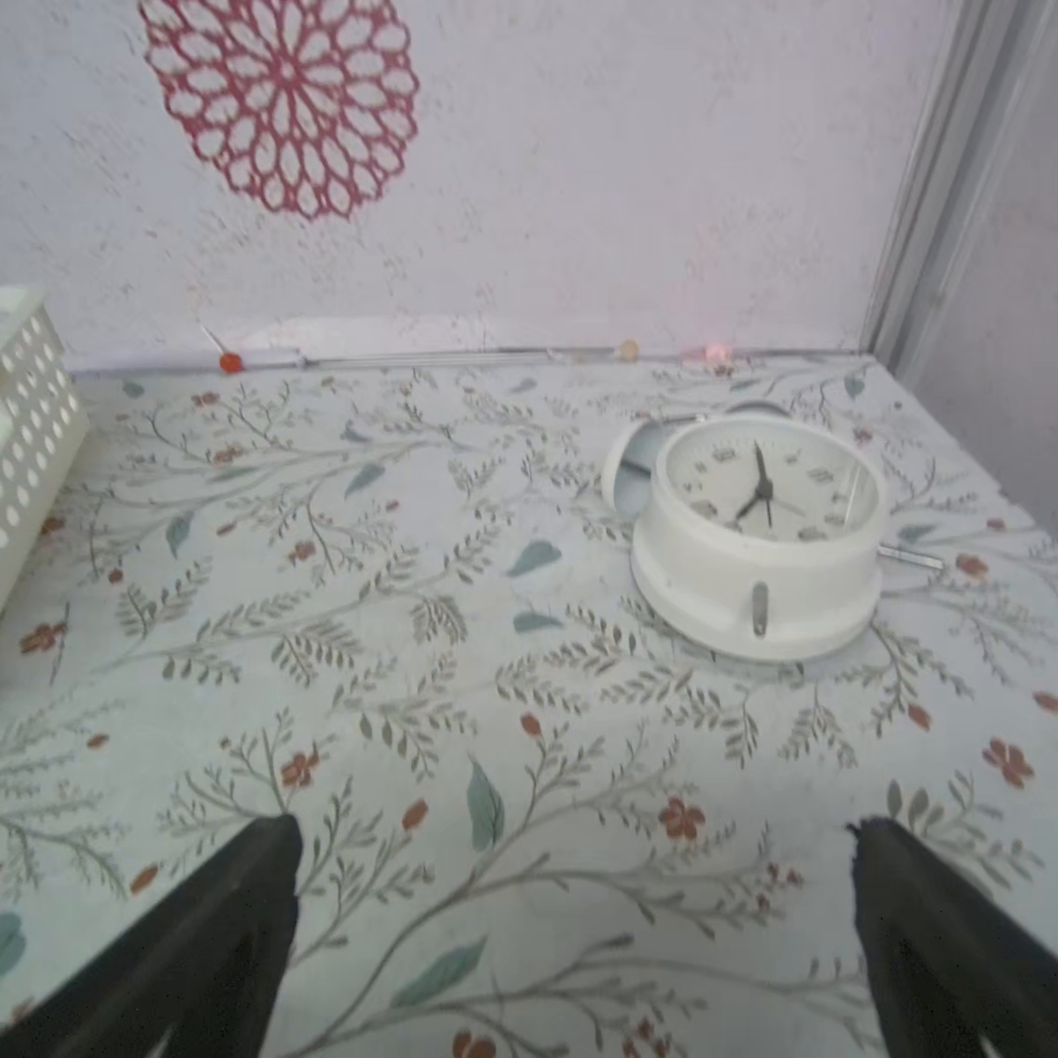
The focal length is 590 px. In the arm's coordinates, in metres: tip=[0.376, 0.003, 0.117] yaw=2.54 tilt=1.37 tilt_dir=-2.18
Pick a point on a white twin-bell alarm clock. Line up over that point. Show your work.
White twin-bell alarm clock: pixel (759, 504)
Going straight down, the gripper lands at: (566, 1047)
Error right in the image ≈ 0.086 m
Error up in the image ≈ 0.175 m
Image right, in the arm's axes = (cos(yaw), sin(yaw)) = (cos(2.54), sin(2.54)) = (-0.824, 0.566)
Image up, in the arm's axes = (-sin(yaw), cos(yaw)) = (-0.566, -0.824)
Move = error right × image right + error up × image up = 0.086 × (-0.824, 0.566) + 0.175 × (-0.566, -0.824) = (-0.170, -0.096) m
New position = tip + move = (0.376, 0.003) + (-0.170, -0.096) = (0.206, -0.093) m
Distance to move = √((-0.170)² + (-0.096)²) = 0.195 m
Lined up before moving (within 0.02 m)? 0.195 ≥ 0.02, so no
